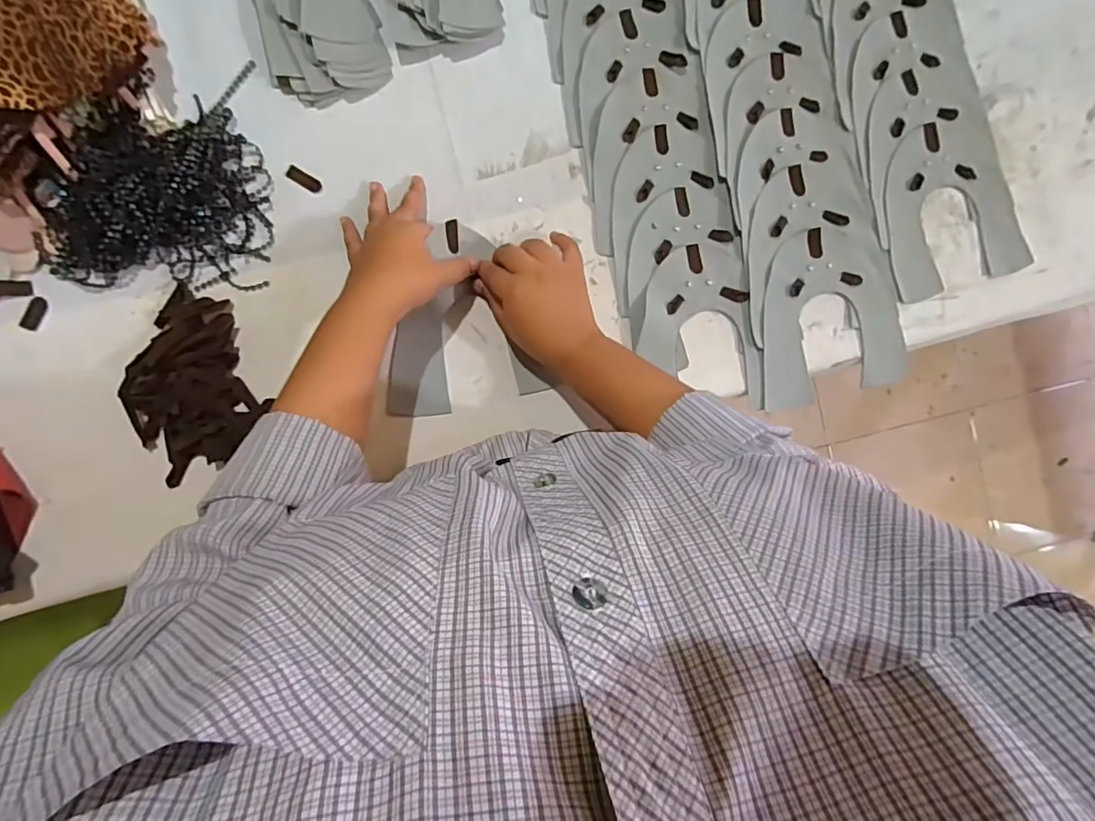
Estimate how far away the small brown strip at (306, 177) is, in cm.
46.0
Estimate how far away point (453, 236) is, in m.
0.449
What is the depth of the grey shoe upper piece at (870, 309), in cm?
51.2
